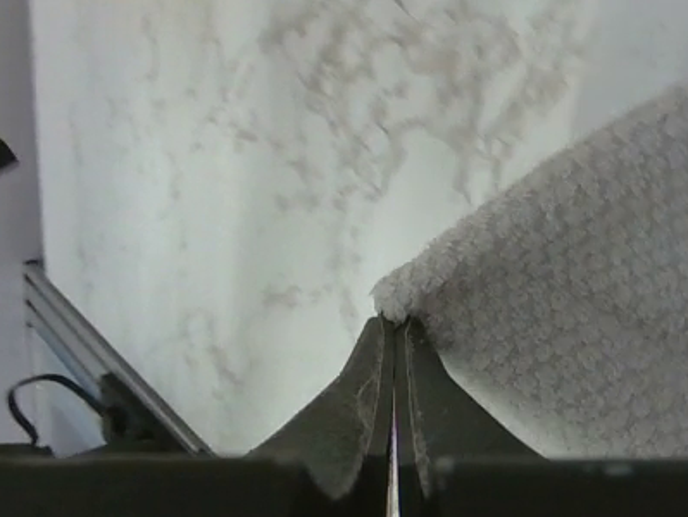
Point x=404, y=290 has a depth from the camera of 14.2 cm.
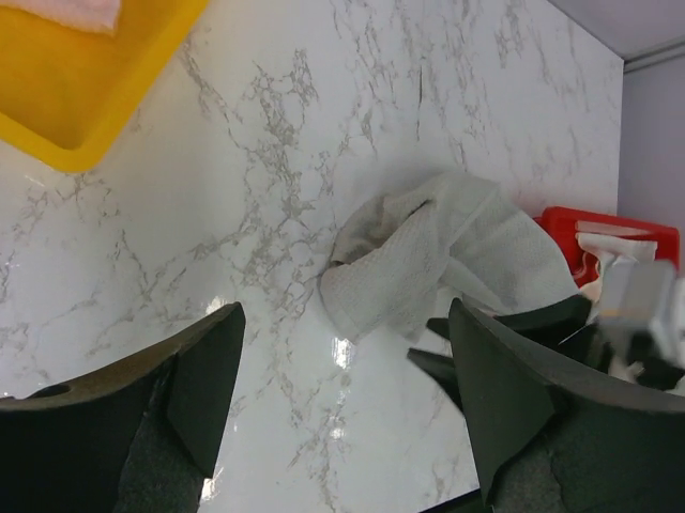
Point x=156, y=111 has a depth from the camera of 31.7 cm.
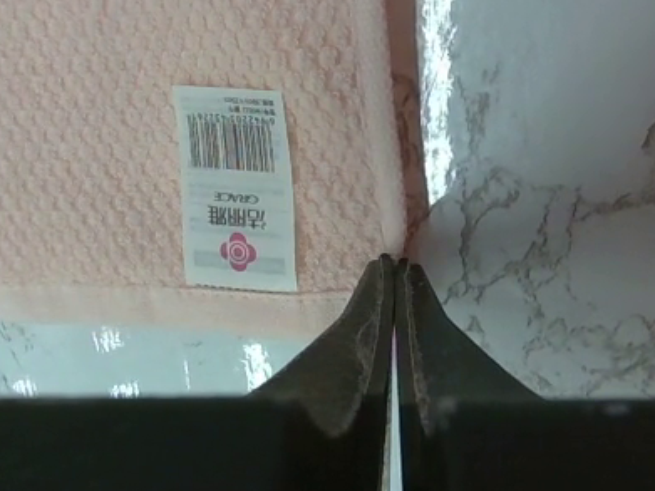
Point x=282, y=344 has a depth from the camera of 18.2 cm.
